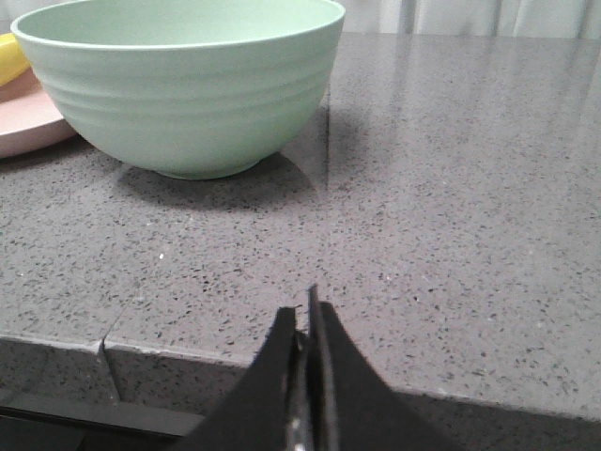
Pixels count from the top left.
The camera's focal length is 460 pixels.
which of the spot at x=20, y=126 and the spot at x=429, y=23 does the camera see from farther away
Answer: the spot at x=429, y=23
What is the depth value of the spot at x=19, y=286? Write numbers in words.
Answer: twenty-two centimetres
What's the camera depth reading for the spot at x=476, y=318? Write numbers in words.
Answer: twenty centimetres
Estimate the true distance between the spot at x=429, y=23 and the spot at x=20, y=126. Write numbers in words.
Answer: fifty-five centimetres
